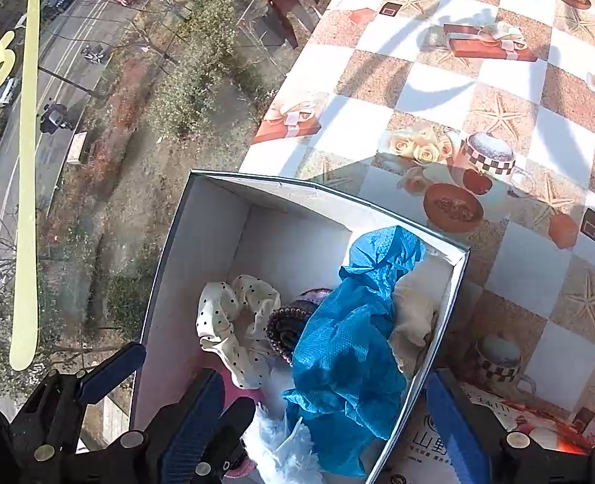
Let me know the depth of the spot at pixel (467, 169). Give it in inches. Leave out the unit.
=> 10.0
Not the pixel distance, the real one: how far is the spot at pixel (287, 385) from the spot at pixel (511, 219), in inches? Leave out the unit.
=> 9.7
dist the spot at pixel (243, 229) to the spot at pixel (467, 169), in inches? Leave out the unit.
=> 8.5
Find the distance between the spot at pixel (511, 219) and the camera. Give it in inches. Leave out the unit.
=> 9.2
